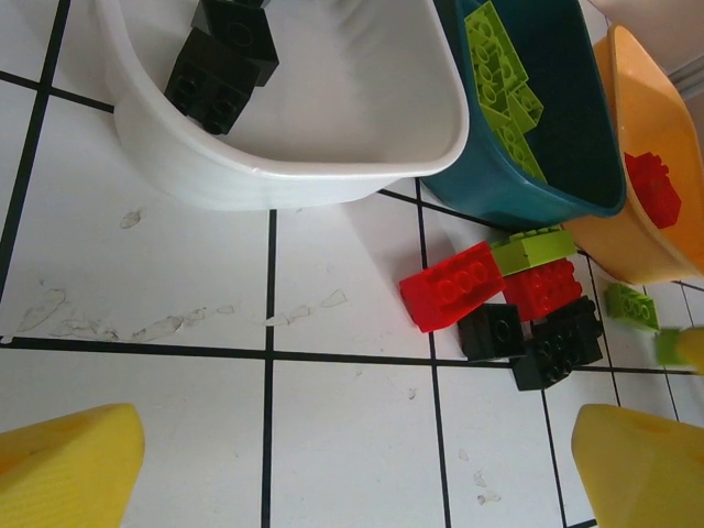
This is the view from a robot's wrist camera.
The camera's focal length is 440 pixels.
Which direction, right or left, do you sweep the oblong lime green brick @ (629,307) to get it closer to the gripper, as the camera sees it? Left.
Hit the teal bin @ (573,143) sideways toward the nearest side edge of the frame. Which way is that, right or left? Right.
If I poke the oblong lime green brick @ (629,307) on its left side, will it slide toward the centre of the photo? No.
